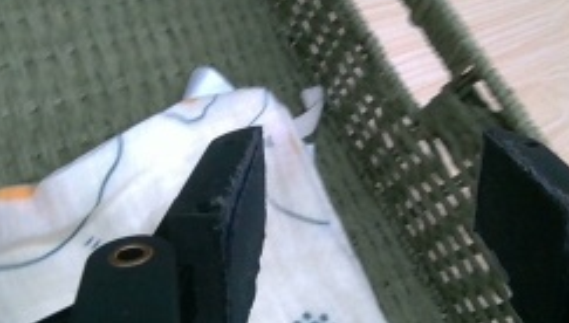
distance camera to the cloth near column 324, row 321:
22.1 cm.
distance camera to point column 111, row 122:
25.2 cm.
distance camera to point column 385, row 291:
25.2 cm.
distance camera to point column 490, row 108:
17.6 cm.
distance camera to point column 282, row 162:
24.2 cm.
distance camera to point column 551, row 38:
37.4 cm.
